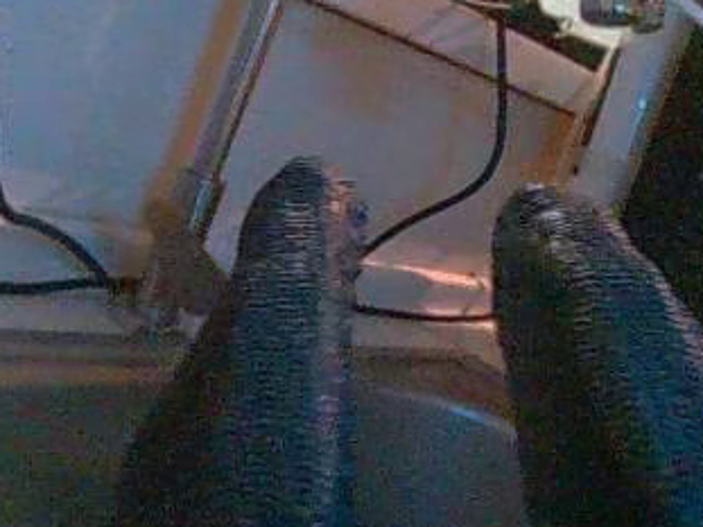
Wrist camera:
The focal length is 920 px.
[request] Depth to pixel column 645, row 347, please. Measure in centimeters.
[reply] Around 6.9 cm.
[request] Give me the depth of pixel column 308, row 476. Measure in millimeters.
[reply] Around 63 mm.
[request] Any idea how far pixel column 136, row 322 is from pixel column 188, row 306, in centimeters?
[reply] Around 3.2 cm.
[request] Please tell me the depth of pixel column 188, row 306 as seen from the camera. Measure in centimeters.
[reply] Around 46.4 cm.
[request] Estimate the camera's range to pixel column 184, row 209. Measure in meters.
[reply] Around 0.465 m.
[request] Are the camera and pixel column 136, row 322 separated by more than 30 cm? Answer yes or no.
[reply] Yes.
